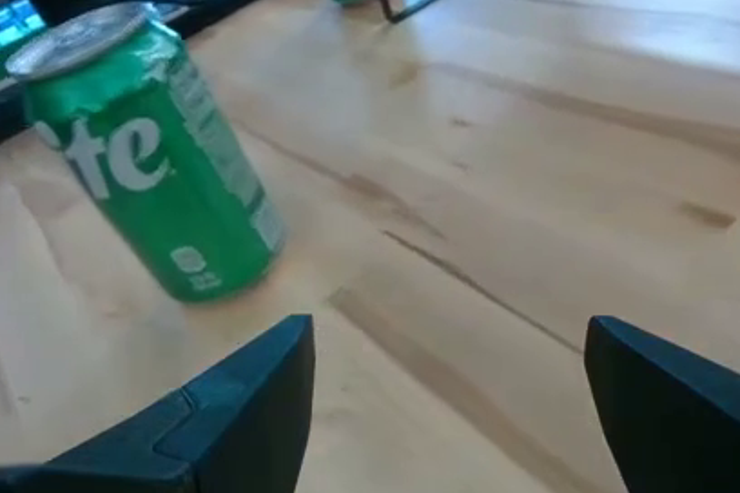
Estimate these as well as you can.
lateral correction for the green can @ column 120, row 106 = left
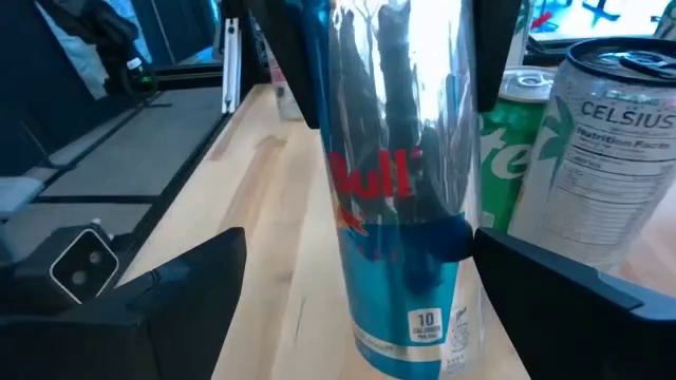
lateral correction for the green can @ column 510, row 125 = right
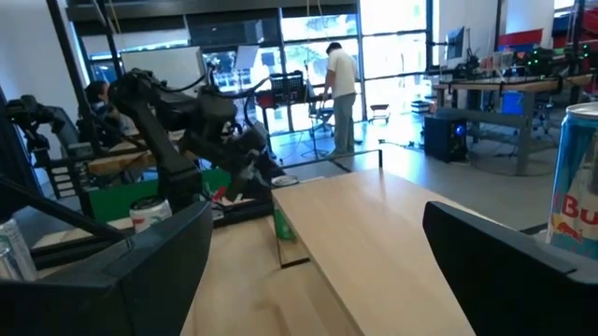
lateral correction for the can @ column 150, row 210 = left
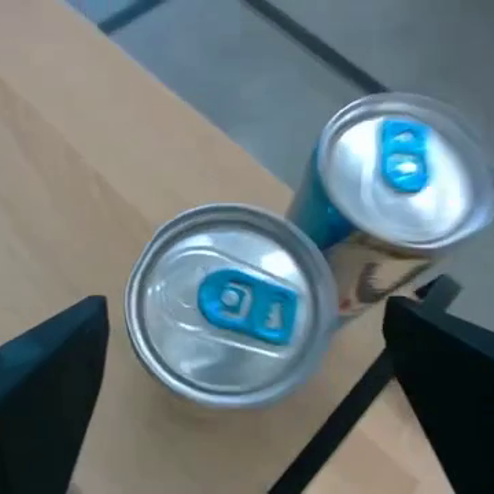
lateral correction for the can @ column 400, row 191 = right
